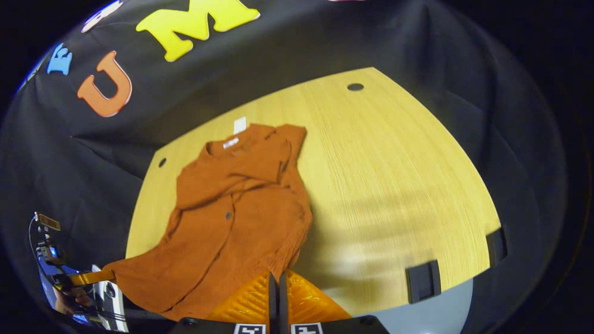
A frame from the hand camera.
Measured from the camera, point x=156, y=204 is 57 centimetres away.
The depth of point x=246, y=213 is 42 centimetres.
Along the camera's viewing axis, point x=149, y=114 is 53 centimetres out.
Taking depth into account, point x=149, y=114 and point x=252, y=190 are 53 centimetres apart.
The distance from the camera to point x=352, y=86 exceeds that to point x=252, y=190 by 15 centimetres.
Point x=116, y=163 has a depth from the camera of 66 centimetres.
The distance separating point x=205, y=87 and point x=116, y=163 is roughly 68 centimetres.
